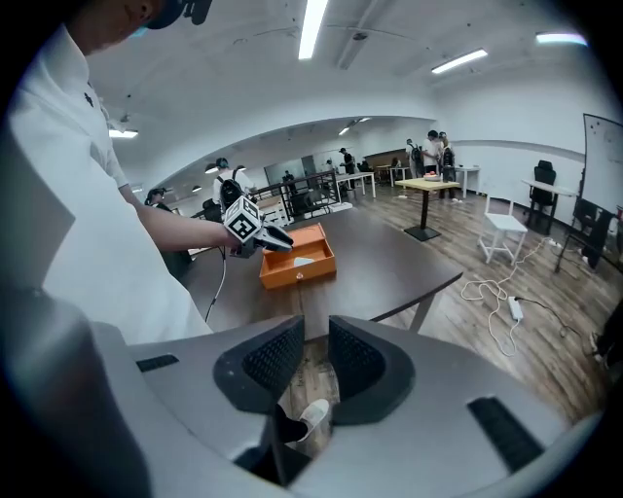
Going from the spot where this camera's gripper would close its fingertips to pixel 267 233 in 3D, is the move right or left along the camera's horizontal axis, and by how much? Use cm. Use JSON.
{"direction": "left", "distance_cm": 13.0}

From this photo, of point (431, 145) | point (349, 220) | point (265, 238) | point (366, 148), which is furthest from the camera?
point (366, 148)

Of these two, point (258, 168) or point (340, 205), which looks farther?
point (258, 168)

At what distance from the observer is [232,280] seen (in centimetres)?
56.0

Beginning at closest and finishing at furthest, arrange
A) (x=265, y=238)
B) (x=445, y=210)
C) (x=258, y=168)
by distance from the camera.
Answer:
(x=265, y=238) < (x=445, y=210) < (x=258, y=168)

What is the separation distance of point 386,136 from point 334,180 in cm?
320.3

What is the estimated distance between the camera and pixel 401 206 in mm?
3068

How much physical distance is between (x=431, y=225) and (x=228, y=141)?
4.287 metres

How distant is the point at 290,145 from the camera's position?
13.192 feet

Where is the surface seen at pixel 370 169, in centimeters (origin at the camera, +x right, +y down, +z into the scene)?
(213.7, -292.2, 511.1)

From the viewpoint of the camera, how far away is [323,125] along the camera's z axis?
13.136ft

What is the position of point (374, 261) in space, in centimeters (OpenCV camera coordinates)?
(19.9, 5.3, 47.0)

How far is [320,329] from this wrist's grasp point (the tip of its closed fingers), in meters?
0.246

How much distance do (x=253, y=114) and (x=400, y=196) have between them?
4196 millimetres

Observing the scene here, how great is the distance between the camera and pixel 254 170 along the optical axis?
406.8 cm

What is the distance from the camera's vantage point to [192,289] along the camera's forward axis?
22.11 inches

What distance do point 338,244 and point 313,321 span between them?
35.9cm

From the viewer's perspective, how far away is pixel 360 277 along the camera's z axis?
42.3 cm

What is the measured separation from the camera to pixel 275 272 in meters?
0.449

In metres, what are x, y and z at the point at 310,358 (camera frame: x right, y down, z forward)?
(-0.036, 0.835, 0.929)

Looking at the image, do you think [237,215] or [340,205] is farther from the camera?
[340,205]

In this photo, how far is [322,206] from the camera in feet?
11.049

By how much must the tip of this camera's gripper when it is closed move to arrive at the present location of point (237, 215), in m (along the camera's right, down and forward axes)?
(-0.176, -0.124, 0.213)

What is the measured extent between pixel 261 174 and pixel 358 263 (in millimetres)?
4705

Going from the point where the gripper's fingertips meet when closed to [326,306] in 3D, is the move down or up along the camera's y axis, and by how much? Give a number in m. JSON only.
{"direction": "down", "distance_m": 0.106}

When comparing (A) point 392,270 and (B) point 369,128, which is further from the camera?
(B) point 369,128

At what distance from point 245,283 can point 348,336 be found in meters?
0.535
